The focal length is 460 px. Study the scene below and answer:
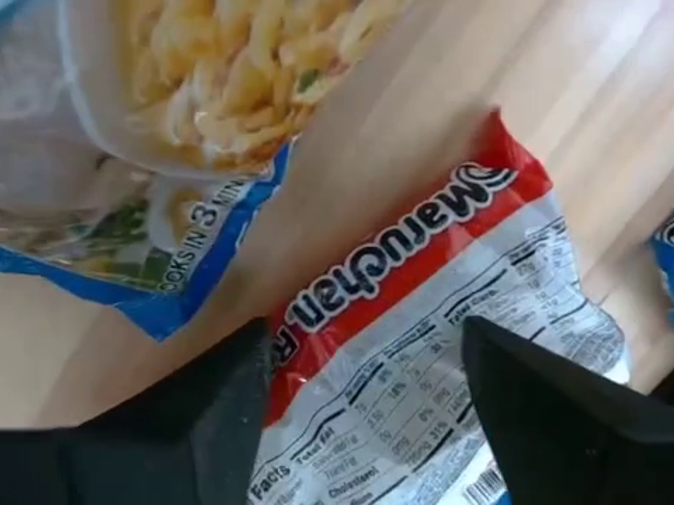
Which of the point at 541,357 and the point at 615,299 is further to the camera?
the point at 615,299

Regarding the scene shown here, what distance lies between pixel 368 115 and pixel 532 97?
47 mm

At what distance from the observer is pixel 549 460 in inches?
2.81

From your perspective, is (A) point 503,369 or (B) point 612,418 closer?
(B) point 612,418

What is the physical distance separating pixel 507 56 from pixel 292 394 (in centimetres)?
9.6

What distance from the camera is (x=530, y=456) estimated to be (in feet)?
0.254

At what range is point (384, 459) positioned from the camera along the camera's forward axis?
0.113 metres

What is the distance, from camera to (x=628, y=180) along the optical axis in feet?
0.493

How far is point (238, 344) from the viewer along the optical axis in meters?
0.088

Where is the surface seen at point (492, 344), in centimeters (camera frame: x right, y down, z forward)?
(3.1, 1.8, 9.0)

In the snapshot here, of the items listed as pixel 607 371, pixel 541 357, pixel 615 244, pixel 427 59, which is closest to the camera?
pixel 541 357

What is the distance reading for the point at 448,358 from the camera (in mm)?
115

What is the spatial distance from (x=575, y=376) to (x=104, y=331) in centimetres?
9.6

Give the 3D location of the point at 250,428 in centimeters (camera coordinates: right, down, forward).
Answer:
(-1.6, 3.3, 8.5)

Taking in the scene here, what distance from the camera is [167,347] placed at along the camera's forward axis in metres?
0.111

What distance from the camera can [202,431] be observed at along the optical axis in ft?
0.206
